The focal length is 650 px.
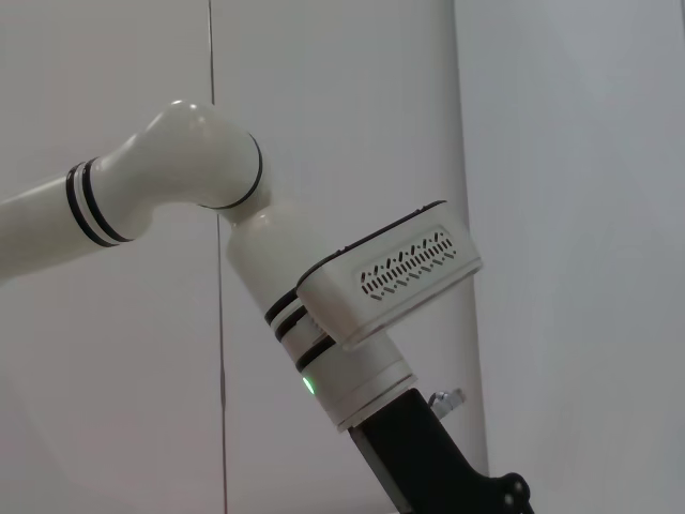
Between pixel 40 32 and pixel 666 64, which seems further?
pixel 40 32

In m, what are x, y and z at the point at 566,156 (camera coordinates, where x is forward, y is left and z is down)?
(0.713, -0.237, -0.111)

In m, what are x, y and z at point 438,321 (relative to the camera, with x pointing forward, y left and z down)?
(0.905, -0.124, 0.088)

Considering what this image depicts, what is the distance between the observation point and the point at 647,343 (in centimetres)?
62.1

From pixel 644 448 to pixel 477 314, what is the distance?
1.016ft

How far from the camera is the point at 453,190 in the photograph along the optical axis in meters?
0.918

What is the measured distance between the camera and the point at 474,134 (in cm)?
88.4

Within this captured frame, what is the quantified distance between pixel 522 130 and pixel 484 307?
0.808 feet

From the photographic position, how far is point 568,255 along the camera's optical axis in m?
0.719

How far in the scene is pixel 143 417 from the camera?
78.7cm

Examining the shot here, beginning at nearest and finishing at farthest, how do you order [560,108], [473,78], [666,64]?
[666,64]
[560,108]
[473,78]

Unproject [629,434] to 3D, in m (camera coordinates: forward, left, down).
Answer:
(0.649, -0.278, 0.174)

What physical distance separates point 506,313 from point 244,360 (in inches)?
13.45

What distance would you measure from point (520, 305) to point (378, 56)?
38.7 cm

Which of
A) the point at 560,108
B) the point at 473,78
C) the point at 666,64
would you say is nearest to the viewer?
the point at 666,64

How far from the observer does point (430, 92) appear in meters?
0.913

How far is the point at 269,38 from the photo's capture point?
0.850m

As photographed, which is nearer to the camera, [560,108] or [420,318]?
[560,108]

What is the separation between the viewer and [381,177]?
0.888m

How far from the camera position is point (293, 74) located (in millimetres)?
857

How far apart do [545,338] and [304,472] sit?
1.146ft

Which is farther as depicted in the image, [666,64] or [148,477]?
[148,477]

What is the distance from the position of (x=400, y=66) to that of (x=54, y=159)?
463 millimetres
